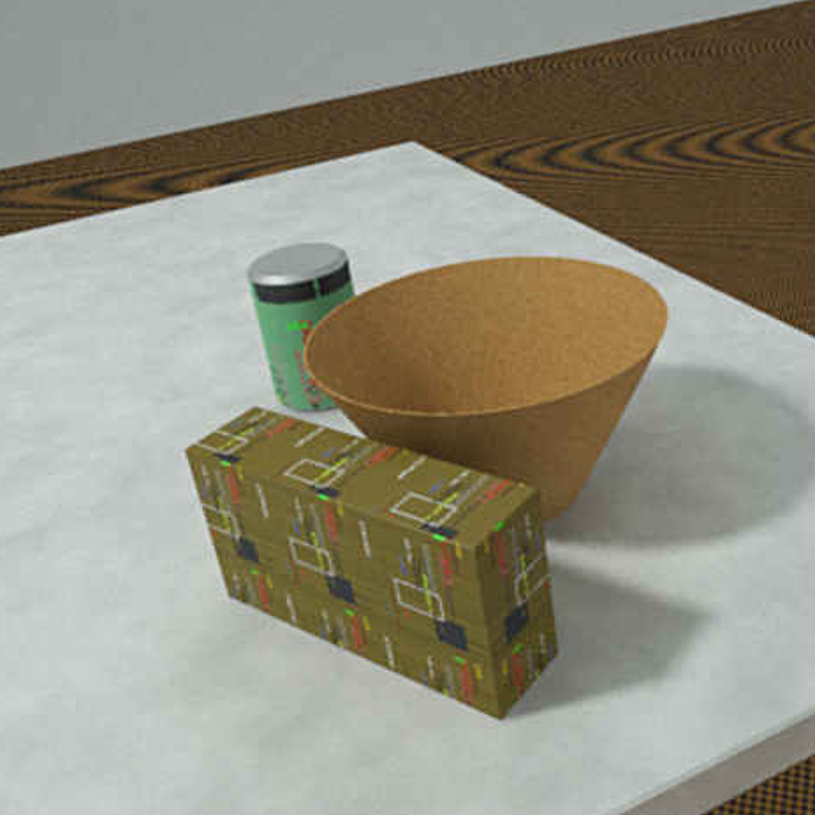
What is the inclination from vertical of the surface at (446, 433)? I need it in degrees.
25

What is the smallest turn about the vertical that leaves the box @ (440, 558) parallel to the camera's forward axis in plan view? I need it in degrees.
45

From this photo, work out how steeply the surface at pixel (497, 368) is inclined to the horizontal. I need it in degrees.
62

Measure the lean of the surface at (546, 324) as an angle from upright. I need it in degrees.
27

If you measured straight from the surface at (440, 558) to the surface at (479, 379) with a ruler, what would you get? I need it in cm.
25.4

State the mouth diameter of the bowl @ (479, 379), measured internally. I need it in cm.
20.8

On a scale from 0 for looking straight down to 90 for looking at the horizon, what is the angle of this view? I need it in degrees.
62

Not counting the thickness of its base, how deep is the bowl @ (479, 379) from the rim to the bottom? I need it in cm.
11.2

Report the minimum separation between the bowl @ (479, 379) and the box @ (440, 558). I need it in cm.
1.1

